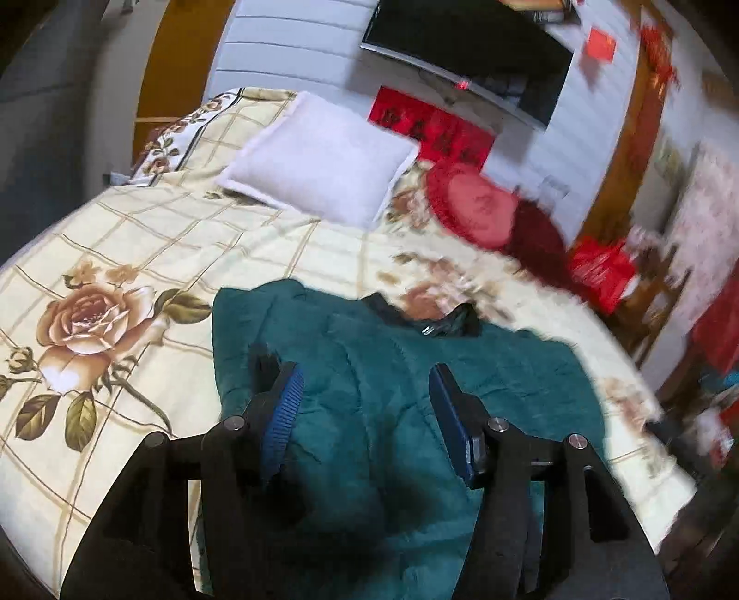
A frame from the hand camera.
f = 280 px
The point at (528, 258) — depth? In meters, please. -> 0.953 meters or so.
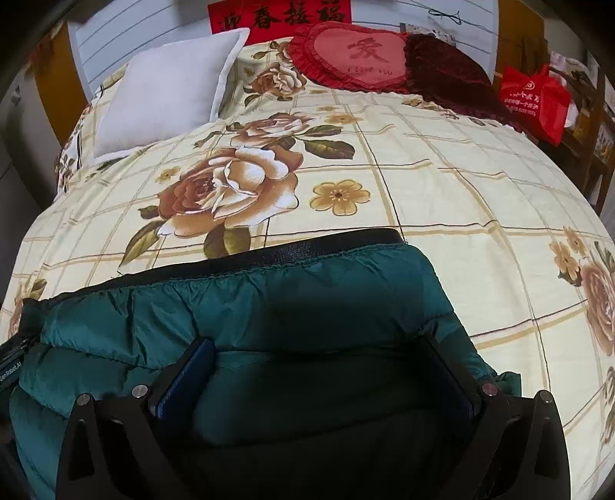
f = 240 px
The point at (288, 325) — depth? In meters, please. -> 0.110 meters or so.
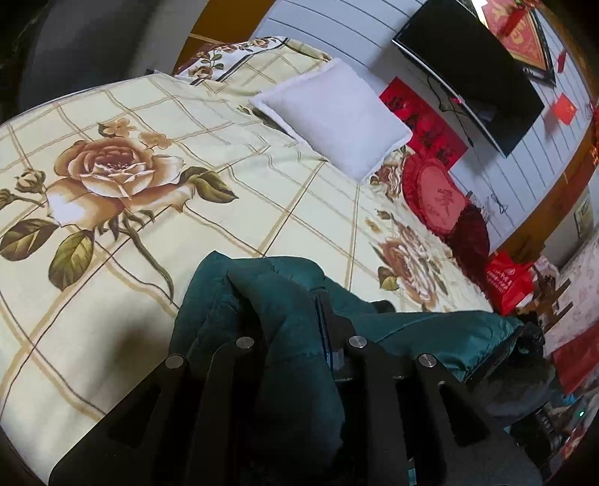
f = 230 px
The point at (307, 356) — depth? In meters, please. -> 0.073 meters or so.
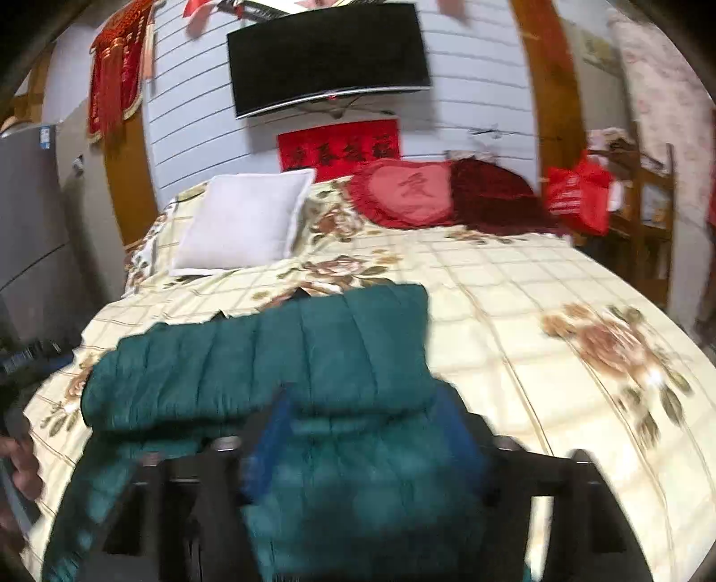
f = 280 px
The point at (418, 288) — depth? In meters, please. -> 0.324 meters or so.
